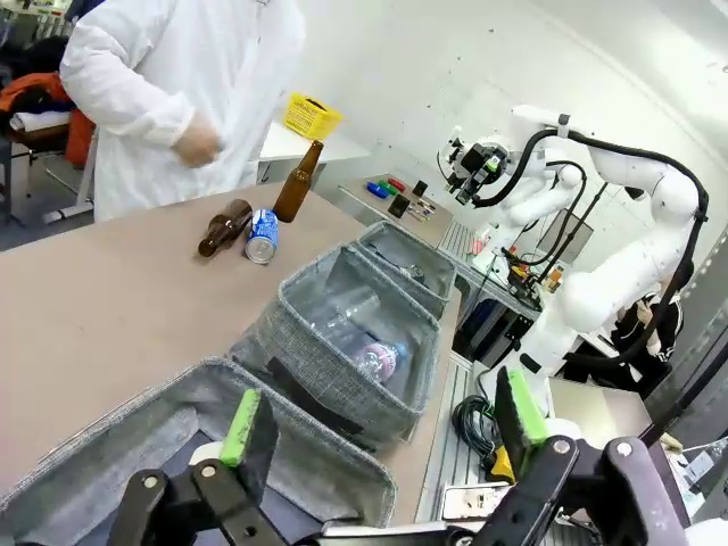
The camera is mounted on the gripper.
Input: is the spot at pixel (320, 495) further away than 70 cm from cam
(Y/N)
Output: N
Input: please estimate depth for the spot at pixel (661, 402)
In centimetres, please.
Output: 254.7
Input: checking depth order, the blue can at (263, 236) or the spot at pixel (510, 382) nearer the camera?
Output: spot at pixel (510, 382)
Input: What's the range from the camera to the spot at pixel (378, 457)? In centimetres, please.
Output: 47.5
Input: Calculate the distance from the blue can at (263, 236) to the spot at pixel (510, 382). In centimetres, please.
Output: 61.7
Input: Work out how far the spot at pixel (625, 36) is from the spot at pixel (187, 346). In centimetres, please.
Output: 315.5
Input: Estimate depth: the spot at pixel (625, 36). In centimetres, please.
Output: 210.8
